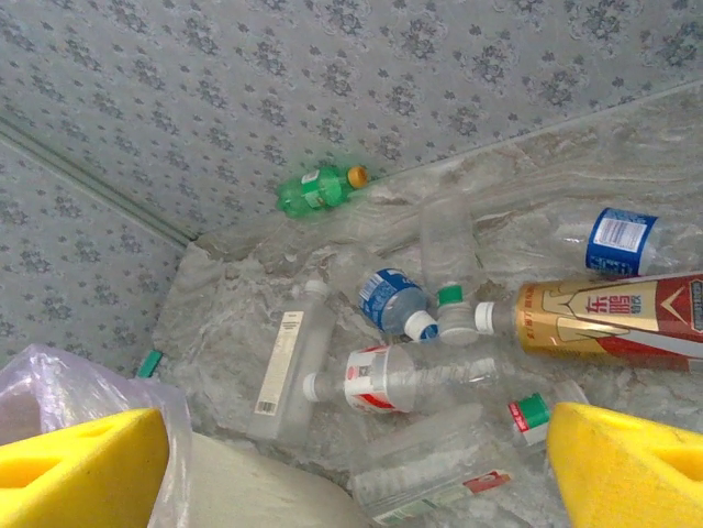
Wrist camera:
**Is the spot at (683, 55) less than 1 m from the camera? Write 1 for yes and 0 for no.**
1

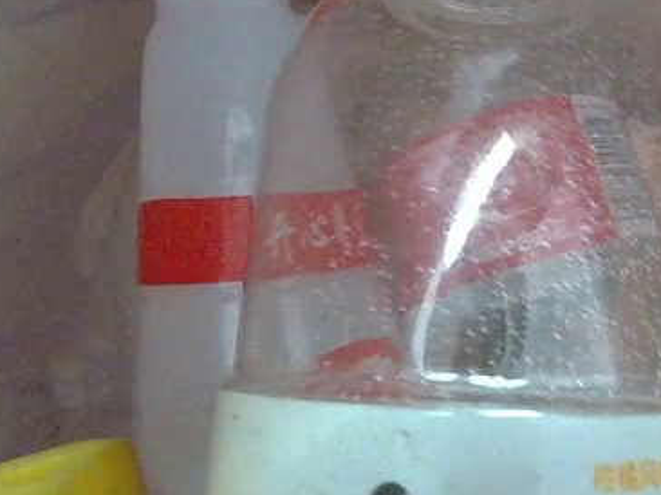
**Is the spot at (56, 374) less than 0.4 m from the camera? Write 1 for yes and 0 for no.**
1

